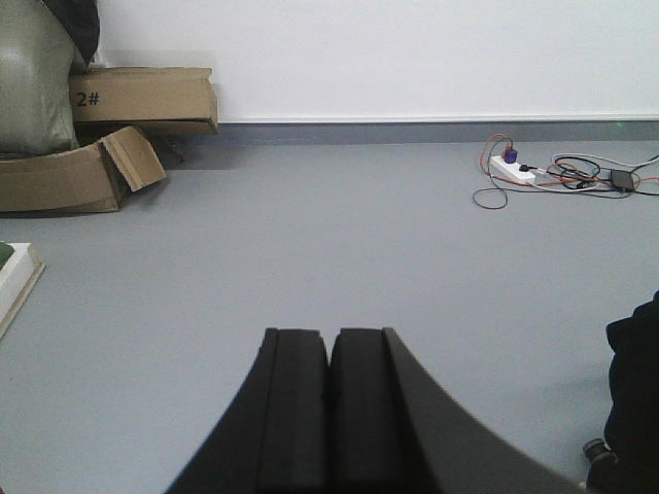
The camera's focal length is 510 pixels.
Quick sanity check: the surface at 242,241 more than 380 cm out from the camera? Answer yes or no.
no

